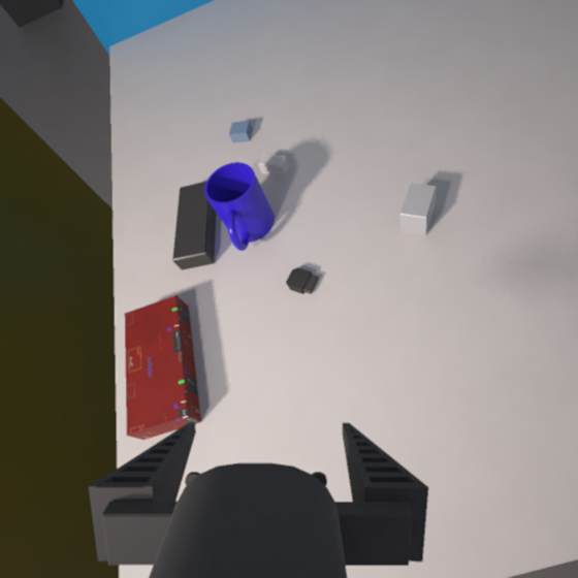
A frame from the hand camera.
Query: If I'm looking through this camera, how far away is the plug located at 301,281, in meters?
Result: 0.495 m.
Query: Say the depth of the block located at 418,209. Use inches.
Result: 18.5 in.
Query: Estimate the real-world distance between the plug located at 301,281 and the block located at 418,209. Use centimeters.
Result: 15.7 cm.
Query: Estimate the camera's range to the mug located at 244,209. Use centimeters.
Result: 50.1 cm.
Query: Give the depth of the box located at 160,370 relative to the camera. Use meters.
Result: 0.464 m.
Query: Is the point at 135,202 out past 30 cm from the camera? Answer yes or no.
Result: Yes.
